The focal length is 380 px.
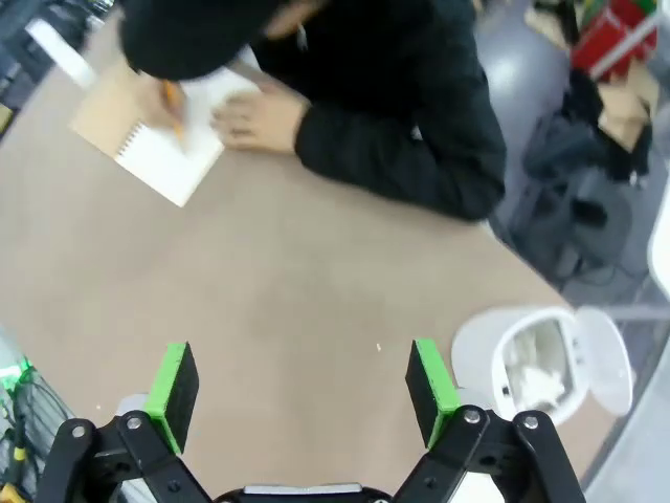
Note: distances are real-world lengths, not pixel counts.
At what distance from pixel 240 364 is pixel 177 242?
0.186 m

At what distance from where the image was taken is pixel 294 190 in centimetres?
50.7

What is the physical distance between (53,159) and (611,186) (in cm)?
152.1

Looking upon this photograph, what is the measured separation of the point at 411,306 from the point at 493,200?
0.587 ft

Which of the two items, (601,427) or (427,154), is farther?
(601,427)

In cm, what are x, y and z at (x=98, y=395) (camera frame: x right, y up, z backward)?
(-35.3, -20.2, -46.6)

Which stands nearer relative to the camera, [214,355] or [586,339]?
[586,339]

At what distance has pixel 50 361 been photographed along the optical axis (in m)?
0.466

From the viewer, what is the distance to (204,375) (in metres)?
0.478

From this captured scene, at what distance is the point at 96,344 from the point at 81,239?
0.160 m

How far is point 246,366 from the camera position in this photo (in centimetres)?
48.2

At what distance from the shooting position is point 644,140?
3.202 feet

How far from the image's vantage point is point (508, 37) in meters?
1.537

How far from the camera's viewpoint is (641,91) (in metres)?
1.154

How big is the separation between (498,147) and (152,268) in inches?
19.40

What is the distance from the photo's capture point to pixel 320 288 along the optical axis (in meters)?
0.496

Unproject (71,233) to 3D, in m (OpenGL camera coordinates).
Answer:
(-0.407, 0.041, -0.488)

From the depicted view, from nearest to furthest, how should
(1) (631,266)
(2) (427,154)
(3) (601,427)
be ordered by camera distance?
(2) (427,154)
(3) (601,427)
(1) (631,266)

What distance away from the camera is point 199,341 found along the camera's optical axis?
48.3 centimetres

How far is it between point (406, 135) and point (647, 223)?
1.836 meters

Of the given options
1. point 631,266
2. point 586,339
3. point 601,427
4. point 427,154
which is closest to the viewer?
point 586,339

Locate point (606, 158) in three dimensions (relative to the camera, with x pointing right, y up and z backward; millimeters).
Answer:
(965, 360, -1076)

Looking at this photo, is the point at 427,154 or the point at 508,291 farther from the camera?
the point at 508,291
